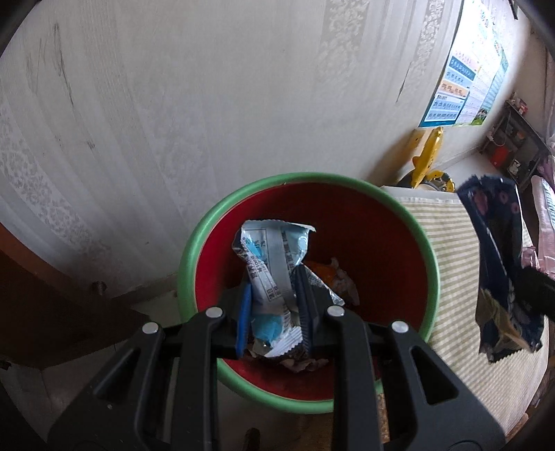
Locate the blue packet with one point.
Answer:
[500, 250]

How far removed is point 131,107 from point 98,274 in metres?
0.426

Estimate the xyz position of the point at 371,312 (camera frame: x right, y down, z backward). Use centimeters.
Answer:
(13.3, 13.1, -25.7)

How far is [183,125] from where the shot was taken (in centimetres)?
25.1

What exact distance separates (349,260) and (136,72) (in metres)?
0.377

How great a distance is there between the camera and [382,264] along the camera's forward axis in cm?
24.3

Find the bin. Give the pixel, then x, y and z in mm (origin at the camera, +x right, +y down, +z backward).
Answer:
[312,179], at (42, -45, -240)

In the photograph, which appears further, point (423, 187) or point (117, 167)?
point (423, 187)

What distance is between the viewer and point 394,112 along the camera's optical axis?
42.2 centimetres

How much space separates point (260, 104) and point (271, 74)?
0.164 ft

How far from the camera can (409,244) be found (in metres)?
0.199

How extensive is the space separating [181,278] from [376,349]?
0.145 meters

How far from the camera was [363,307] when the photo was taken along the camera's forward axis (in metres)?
0.278

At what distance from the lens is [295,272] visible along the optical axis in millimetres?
112

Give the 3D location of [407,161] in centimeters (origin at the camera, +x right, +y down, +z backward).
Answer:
(50.1, -21.8, -68.2)

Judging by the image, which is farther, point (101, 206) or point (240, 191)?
point (101, 206)

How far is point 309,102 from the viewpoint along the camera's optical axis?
31.4 centimetres

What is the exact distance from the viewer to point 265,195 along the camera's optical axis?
239 millimetres

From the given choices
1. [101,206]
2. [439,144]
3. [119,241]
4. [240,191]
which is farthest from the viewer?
[439,144]

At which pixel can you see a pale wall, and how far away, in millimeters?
[208, 104], 244 millimeters
